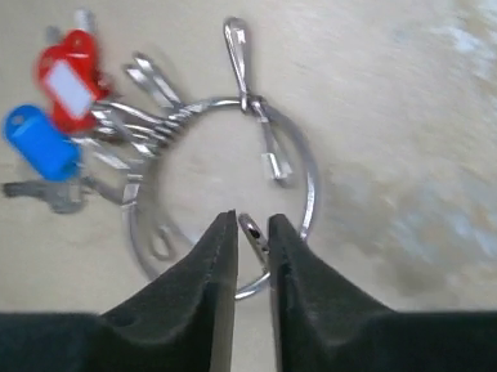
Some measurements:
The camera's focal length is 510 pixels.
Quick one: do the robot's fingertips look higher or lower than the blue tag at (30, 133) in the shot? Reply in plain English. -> In the shot, the robot's fingertips appear lower than the blue tag at (30, 133).
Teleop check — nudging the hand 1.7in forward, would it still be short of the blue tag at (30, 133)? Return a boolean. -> True
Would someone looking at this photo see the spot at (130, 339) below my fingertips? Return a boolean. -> True.
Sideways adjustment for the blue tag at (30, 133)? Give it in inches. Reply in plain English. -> I'd say 4.1in to the left.
